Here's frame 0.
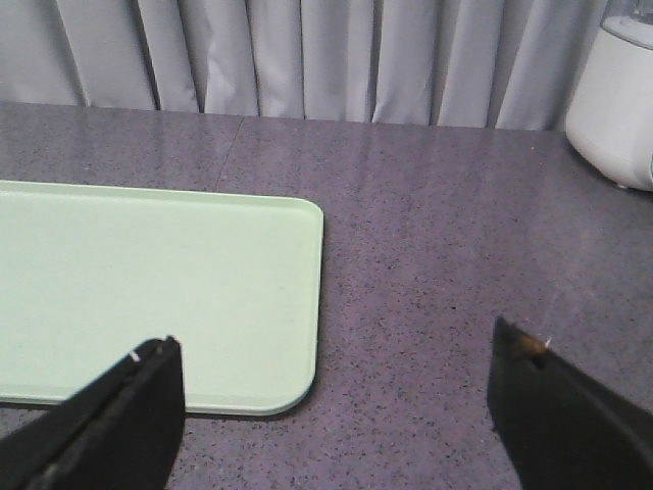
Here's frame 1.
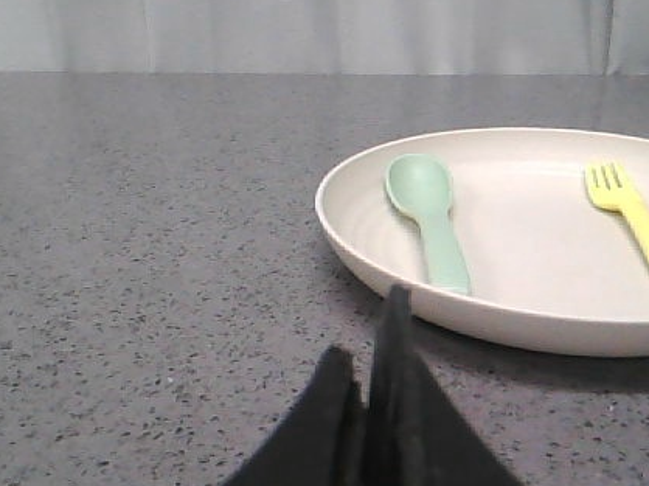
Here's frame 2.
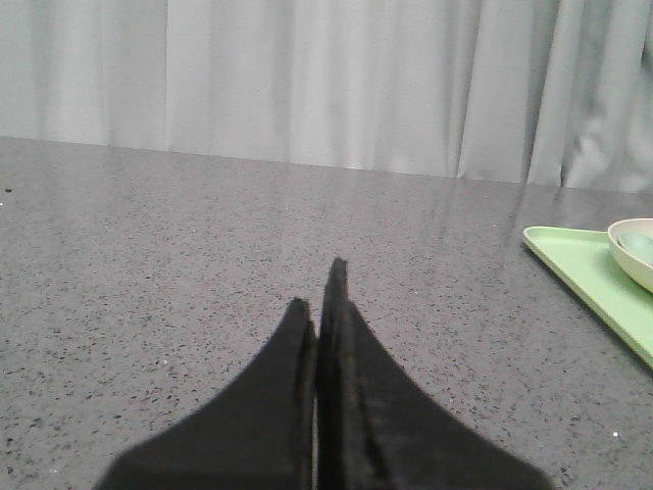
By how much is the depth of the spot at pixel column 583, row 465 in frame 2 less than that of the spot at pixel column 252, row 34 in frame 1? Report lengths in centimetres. 50.5
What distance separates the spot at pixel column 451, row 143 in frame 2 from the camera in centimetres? 76.6
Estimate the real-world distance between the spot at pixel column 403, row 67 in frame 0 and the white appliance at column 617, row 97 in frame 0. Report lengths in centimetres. 26.3
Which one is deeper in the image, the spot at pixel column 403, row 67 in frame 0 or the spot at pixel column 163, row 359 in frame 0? spot at pixel column 403, row 67 in frame 0
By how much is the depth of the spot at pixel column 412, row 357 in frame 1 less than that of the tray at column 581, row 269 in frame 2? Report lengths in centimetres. 33.4
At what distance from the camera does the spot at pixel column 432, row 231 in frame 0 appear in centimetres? 51.4
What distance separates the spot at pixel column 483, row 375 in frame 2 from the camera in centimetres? 28.6
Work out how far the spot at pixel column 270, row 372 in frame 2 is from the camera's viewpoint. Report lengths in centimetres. 8.6
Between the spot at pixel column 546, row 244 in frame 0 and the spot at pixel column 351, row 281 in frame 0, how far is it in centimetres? 21.2
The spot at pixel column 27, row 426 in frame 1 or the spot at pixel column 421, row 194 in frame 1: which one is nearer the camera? spot at pixel column 27, row 426 in frame 1
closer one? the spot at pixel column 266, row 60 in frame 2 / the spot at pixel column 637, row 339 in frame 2 spot at pixel column 637, row 339 in frame 2
